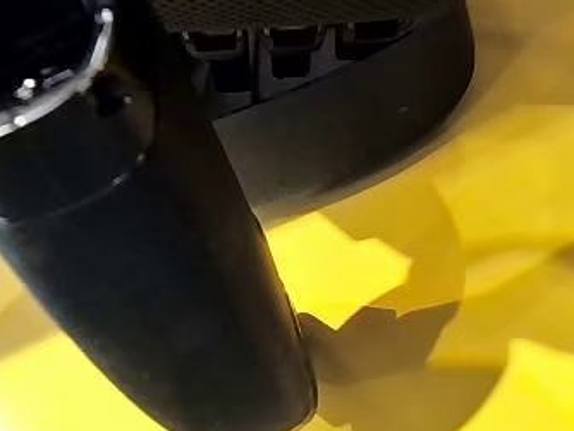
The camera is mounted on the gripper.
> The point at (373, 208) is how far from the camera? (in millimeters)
155mm.
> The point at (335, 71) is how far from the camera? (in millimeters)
136mm.
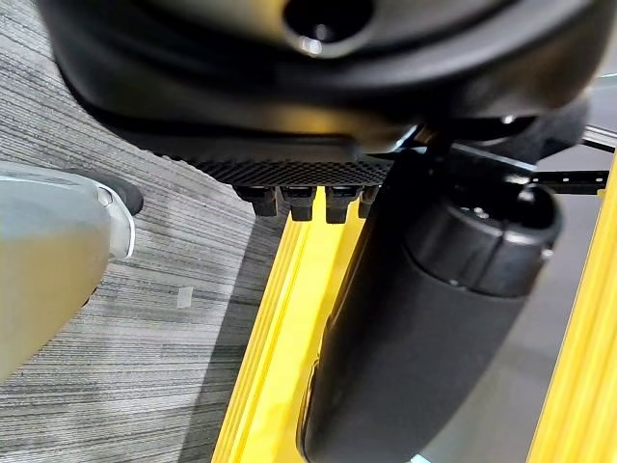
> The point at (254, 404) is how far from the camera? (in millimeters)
465mm.
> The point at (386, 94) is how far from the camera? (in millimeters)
46mm.
